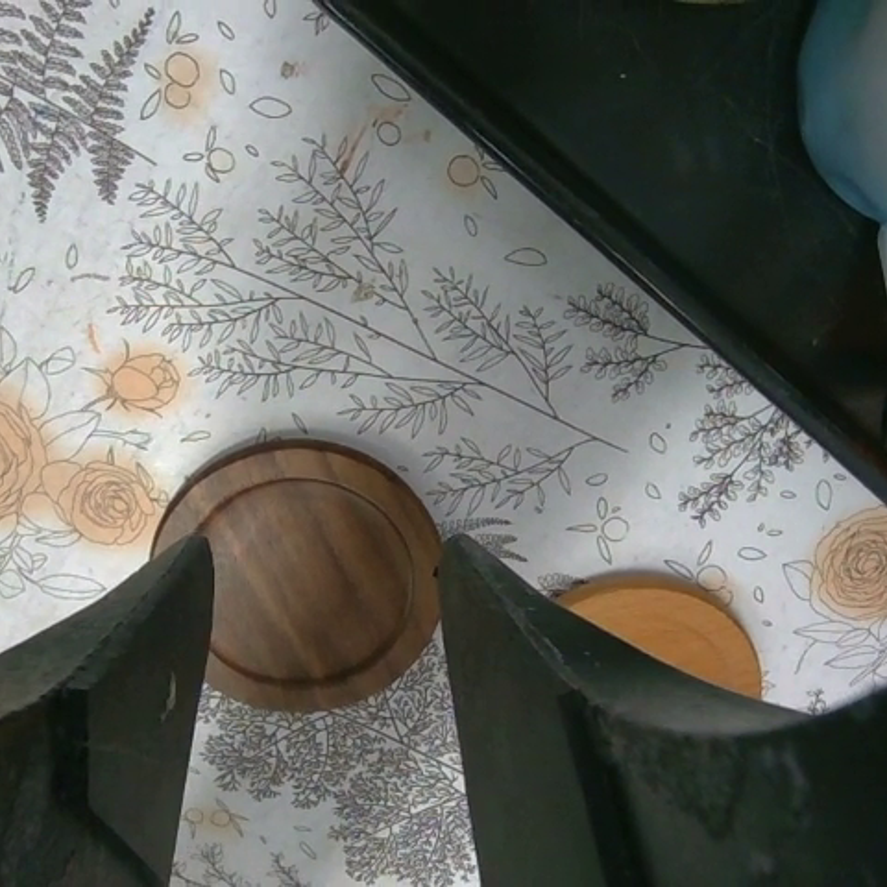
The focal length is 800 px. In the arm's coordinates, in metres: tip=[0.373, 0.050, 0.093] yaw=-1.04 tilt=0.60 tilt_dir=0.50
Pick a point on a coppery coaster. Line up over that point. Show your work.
Coppery coaster: at (313, 522)
Where the gripper would land: (324, 433)
Gap right in the picture ≈ -0.004 m
Gap up in the picture ≈ -0.026 m
Picture right, in the arm's axes = (cos(yaw), sin(yaw)) = (cos(-1.04), sin(-1.04)) = (0.506, -0.862)
Picture up, in the arm's axes = (-sin(yaw), cos(yaw)) = (0.862, 0.506)
Move = gap right × picture right + gap up × picture up = -0.004 × (0.506, -0.862) + (-0.026) × (0.862, 0.506) = (-0.024, -0.010) m
Target = tip + move = (0.373, 0.050) + (-0.024, -0.010) = (0.349, 0.040) m
Distance to move = √((-0.024)² + (-0.010)²) = 0.026 m
Lined up already (within 0.02 m)? 0.026 ≥ 0.02, so no
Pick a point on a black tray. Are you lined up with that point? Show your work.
Black tray: at (623, 97)
Where the gripper would land: (324, 433)
Gap right in the picture ≈ 0.081 m
Gap up in the picture ≈ 0.090 m
Picture right, in the arm's axes = (cos(yaw), sin(yaw)) = (cos(-1.04), sin(-1.04)) = (0.506, -0.862)
Picture up, in the arm's axes = (-sin(yaw), cos(yaw)) = (0.862, 0.506)
Move = gap right × picture right + gap up × picture up = 0.081 × (0.506, -0.862) + 0.090 × (0.862, 0.506) = (0.119, -0.024) m
Target = tip + move = (0.373, 0.050) + (0.119, -0.024) = (0.492, 0.026) m
Distance to move = √(0.119² + (-0.024)²) = 0.121 m
Lined up (within 0.02 m)? 0.121 ≥ 0.02, so no
